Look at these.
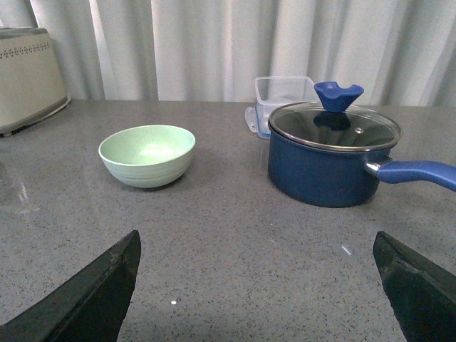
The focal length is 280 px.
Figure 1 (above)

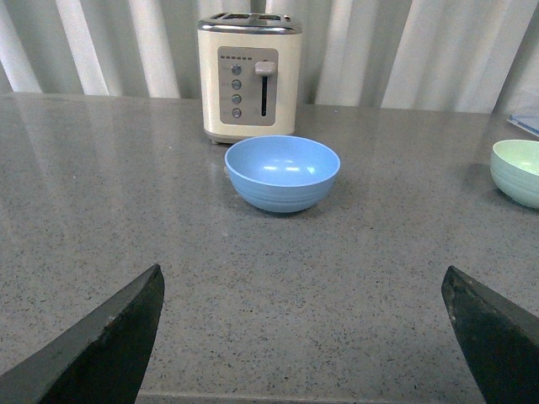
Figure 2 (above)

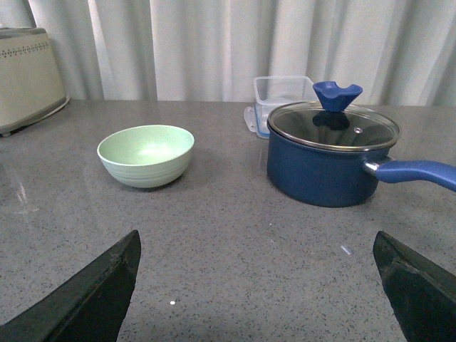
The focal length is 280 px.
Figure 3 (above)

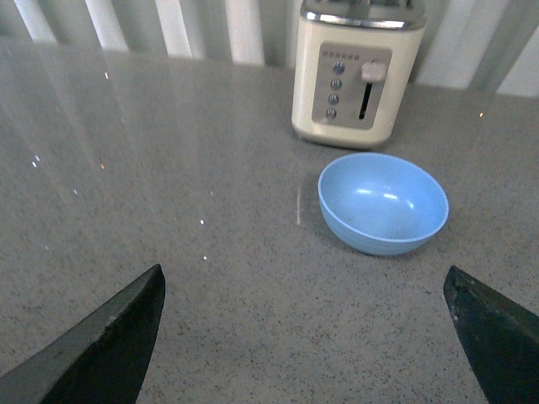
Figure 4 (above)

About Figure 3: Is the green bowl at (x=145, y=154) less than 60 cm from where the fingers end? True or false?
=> true
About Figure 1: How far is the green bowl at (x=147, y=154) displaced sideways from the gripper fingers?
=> Close to 14.1 cm left.
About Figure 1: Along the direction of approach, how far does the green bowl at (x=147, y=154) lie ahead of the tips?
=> Roughly 34.0 cm ahead of the tips.
